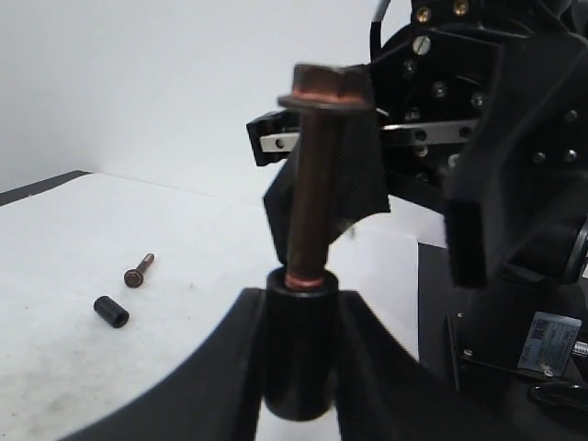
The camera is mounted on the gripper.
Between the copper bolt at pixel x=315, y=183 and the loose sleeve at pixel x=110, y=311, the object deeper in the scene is the loose sleeve.
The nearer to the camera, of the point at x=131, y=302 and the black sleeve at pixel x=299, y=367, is the black sleeve at pixel x=299, y=367.
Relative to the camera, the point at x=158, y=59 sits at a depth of 71.2cm.
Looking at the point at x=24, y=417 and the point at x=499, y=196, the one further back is the point at x=24, y=417.
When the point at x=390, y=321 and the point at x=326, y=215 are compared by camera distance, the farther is the point at x=390, y=321.
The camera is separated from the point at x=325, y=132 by 8.9cm.
